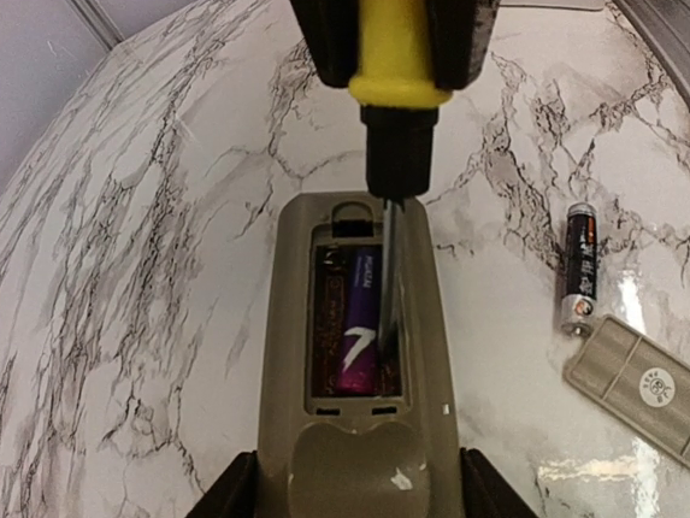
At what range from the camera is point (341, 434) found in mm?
83

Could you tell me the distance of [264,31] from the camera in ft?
1.010

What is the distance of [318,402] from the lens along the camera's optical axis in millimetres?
90

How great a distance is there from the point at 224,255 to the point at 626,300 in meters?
0.155

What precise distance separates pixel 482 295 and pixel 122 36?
0.818m

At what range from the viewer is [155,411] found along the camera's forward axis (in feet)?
0.468

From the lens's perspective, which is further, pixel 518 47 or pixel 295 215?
pixel 518 47

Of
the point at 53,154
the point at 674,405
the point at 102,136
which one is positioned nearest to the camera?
the point at 674,405

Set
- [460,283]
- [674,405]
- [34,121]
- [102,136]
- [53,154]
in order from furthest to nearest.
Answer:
[34,121], [53,154], [102,136], [460,283], [674,405]

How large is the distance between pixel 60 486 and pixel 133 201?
171 mm

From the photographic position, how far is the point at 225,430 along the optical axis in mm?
128

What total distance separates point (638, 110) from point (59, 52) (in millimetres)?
792

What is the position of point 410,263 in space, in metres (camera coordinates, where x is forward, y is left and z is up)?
(0.115, -0.018, -0.001)

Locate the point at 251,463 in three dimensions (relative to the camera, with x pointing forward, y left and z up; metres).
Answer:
(0.086, 0.022, -0.048)

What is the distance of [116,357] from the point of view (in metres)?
0.167

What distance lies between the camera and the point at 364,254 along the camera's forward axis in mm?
116

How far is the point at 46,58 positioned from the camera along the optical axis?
0.504m

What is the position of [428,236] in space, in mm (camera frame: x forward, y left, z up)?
(123, -25, 7)

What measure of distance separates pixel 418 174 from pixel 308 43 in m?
0.031

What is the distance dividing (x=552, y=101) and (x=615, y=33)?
78mm

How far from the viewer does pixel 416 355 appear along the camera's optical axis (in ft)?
0.318

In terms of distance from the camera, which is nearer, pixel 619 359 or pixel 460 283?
pixel 619 359

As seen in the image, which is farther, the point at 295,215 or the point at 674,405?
the point at 295,215
